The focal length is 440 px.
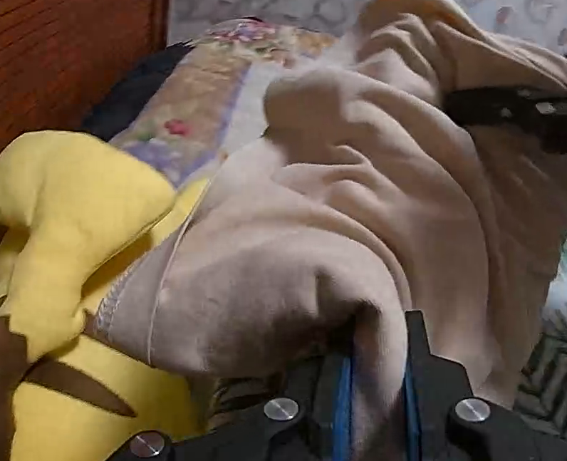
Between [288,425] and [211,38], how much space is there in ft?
3.714

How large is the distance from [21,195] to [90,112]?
0.493 metres

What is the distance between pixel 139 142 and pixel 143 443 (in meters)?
0.597

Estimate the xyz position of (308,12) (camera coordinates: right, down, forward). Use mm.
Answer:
(75, -938, 1747)

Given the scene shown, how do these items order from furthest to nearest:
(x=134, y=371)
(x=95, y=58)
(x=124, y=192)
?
(x=95, y=58) > (x=124, y=192) > (x=134, y=371)

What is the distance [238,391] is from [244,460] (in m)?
0.054

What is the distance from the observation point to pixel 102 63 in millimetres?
805

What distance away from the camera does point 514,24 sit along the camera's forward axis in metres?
1.593

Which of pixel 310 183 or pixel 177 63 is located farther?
pixel 177 63

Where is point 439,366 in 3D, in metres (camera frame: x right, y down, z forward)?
(0.032, 0.029, 0.086)

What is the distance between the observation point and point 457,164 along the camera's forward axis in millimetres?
131

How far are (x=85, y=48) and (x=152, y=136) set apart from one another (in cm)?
28.7

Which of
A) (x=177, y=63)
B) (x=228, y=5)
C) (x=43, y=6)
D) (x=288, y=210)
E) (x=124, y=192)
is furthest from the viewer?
(x=228, y=5)

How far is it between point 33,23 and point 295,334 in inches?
27.14

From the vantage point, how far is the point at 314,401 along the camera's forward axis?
3.18 inches

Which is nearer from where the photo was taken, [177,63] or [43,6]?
[43,6]

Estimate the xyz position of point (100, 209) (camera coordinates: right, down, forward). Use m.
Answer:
(-0.134, -0.014, 0.302)

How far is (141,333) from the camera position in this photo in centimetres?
11.7

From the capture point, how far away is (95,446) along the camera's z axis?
8.60 inches

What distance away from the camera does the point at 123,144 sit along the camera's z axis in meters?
0.604

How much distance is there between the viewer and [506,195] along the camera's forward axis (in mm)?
139

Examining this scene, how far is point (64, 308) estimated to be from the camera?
0.833 feet

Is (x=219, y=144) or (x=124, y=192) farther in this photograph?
(x=219, y=144)
